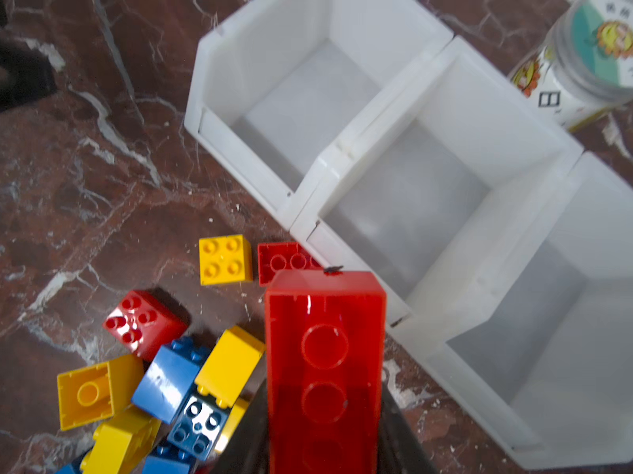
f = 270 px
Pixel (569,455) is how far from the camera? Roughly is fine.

approximately 171 mm

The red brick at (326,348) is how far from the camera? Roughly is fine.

approximately 70 mm

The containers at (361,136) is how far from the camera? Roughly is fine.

approximately 177 mm

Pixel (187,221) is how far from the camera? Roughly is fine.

approximately 239 mm

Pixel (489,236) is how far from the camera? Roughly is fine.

approximately 187 mm

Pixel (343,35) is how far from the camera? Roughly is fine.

approximately 261 mm

